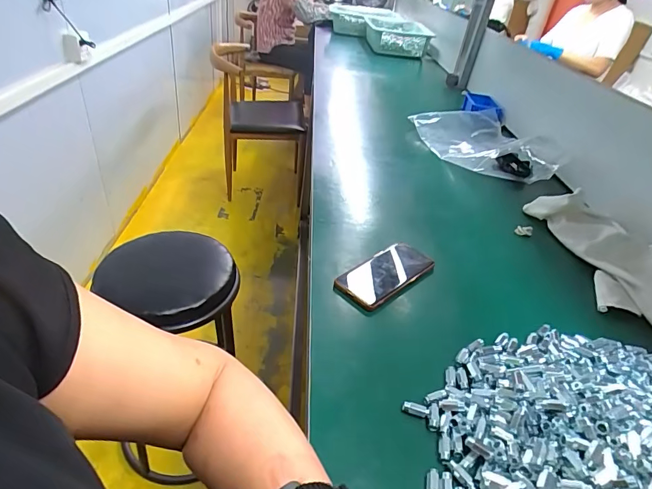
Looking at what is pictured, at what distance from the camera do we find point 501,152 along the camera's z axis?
92.7 cm

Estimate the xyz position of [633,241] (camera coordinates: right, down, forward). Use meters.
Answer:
(0.519, -0.005, 0.692)

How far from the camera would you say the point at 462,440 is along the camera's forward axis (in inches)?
16.49

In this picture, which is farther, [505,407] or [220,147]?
[220,147]

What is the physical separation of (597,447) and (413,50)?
2341 mm

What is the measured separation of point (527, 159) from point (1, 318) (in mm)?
1143

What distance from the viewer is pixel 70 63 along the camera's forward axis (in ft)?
4.91

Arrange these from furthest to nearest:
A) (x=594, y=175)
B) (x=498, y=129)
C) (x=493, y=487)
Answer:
1. (x=498, y=129)
2. (x=594, y=175)
3. (x=493, y=487)

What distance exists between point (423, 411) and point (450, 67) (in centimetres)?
237.5

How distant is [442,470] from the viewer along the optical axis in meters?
0.40

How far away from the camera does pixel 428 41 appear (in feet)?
7.22

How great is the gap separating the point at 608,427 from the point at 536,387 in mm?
76

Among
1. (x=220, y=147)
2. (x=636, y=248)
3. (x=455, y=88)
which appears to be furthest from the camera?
(x=220, y=147)

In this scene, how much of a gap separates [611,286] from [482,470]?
1.400ft

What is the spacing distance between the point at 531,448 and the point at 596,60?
2333 millimetres

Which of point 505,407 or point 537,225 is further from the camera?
point 537,225

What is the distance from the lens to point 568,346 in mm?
540

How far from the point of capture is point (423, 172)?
103.8 centimetres

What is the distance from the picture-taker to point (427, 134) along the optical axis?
4.072 ft

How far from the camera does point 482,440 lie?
1.360ft

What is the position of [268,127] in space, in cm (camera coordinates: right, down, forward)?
(-31.1, -63.4, 219.8)

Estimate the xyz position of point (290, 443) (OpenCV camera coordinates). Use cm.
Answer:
(-2.4, 13.2, 27.1)

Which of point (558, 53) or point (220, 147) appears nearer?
point (558, 53)
